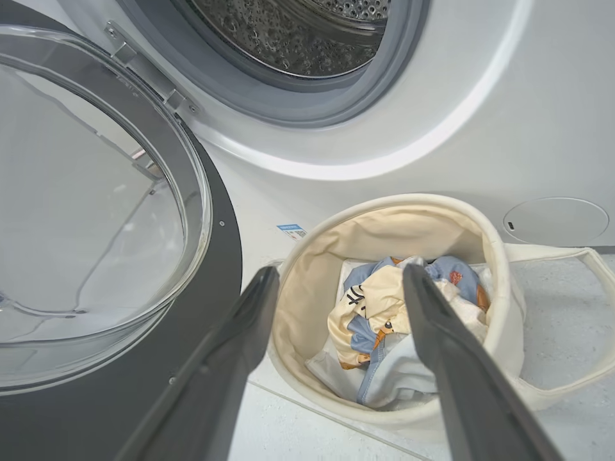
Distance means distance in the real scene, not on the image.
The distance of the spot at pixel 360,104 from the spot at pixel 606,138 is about 9.1 inches.
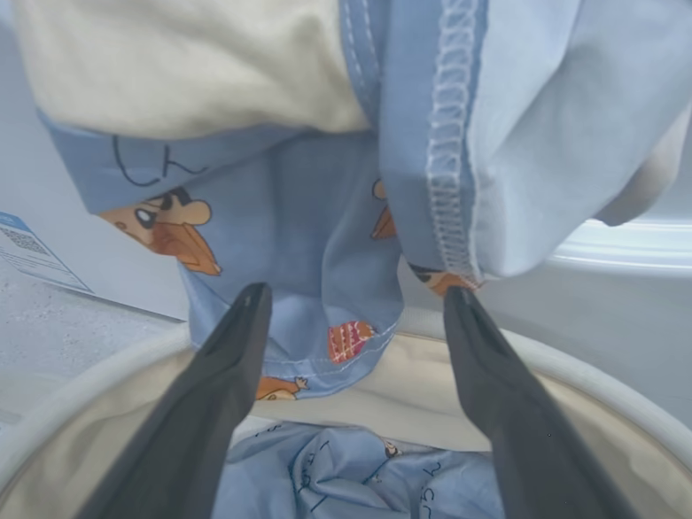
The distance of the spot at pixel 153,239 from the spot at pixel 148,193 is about 0.7 inches.
